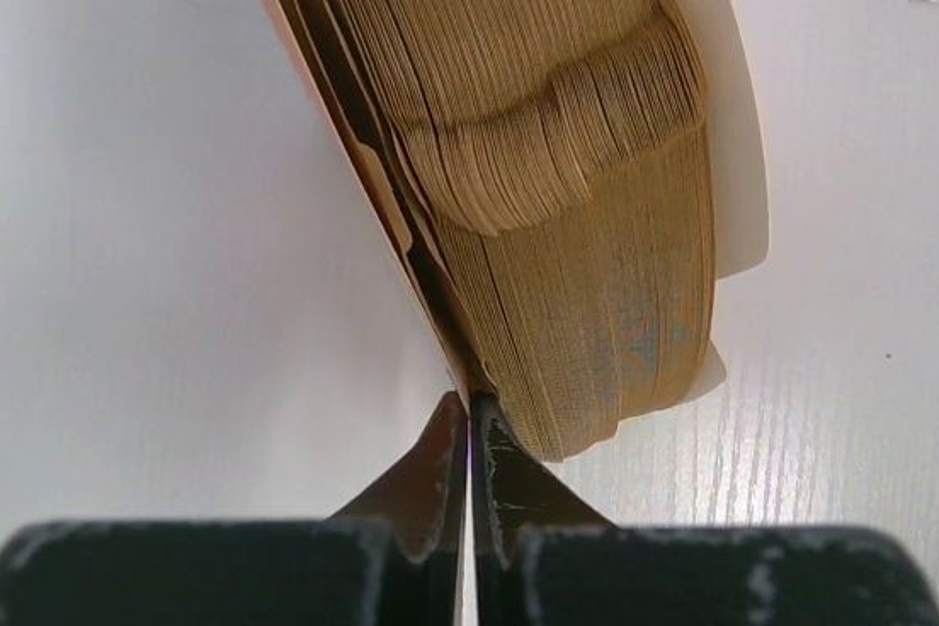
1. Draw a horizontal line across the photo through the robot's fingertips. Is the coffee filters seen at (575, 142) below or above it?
Above.
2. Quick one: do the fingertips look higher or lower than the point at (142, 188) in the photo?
Lower.
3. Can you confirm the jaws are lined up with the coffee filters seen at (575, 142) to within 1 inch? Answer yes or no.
No.
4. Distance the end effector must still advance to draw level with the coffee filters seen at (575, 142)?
Roughly 0.4 inches.
